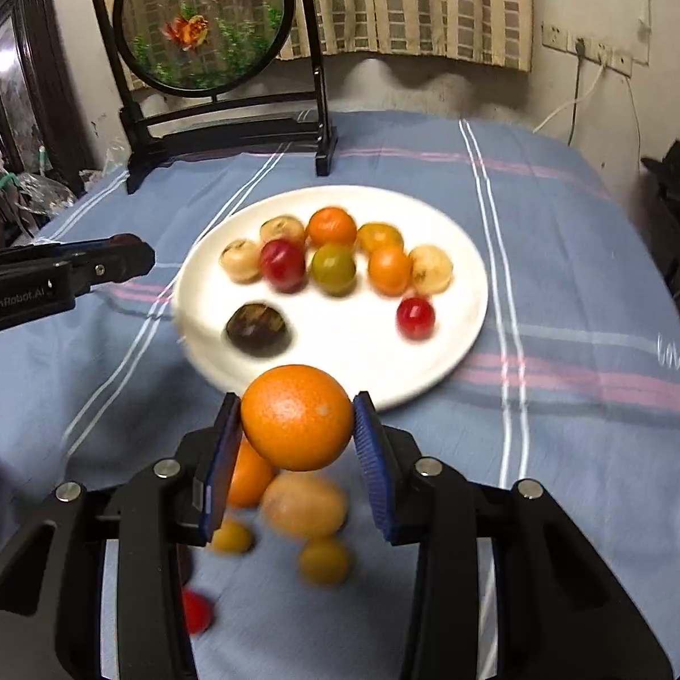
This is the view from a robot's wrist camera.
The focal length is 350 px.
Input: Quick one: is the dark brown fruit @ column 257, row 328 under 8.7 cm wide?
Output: yes
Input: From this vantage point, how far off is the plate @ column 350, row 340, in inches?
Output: Its depth is about 10.1 in.
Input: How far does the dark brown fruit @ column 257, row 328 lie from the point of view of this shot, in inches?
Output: Looks like 9.6 in.
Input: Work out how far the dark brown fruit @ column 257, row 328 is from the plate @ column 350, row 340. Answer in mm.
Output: Somewhere around 69 mm.
